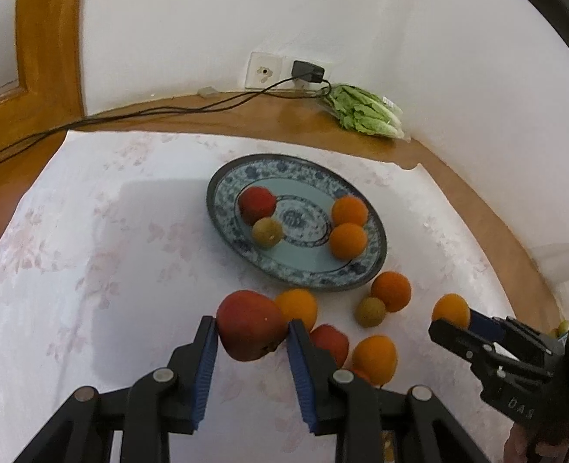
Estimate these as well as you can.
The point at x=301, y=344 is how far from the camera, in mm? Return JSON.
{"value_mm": 94}
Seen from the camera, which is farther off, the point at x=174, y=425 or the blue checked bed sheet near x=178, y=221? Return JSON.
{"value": null}
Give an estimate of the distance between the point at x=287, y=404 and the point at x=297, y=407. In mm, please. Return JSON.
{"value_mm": 7}
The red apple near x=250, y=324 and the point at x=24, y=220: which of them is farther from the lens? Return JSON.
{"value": "point at x=24, y=220"}
